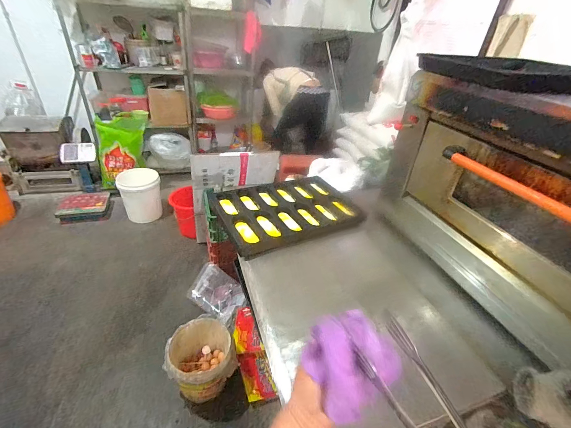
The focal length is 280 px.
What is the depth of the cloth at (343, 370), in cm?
34.3
